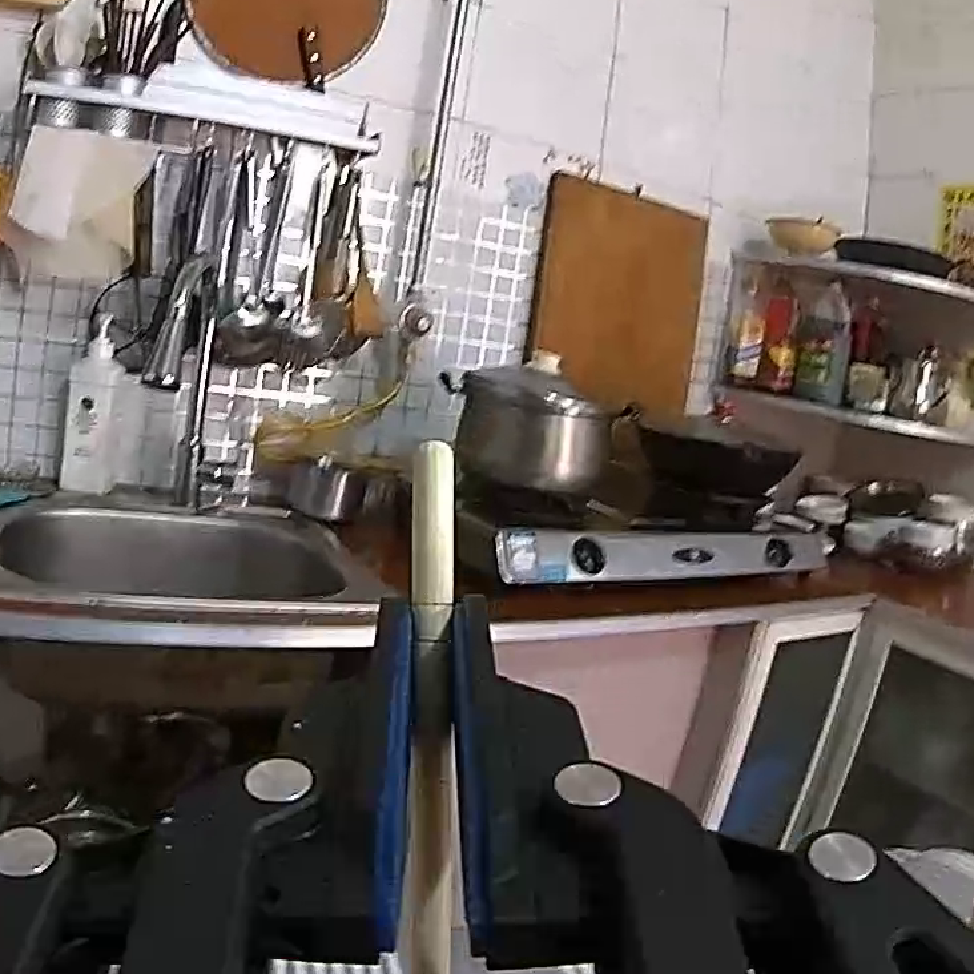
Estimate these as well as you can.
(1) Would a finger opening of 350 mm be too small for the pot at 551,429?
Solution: No.
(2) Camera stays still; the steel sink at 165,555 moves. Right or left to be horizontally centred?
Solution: Right.
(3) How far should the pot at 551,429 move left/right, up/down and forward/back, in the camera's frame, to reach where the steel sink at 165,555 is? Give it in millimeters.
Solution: Left by 530 mm, down by 168 mm and back by 147 mm.
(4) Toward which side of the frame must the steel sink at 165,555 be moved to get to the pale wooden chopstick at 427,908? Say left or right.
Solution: Right.
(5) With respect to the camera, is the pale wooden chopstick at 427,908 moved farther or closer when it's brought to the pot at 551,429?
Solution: Farther.
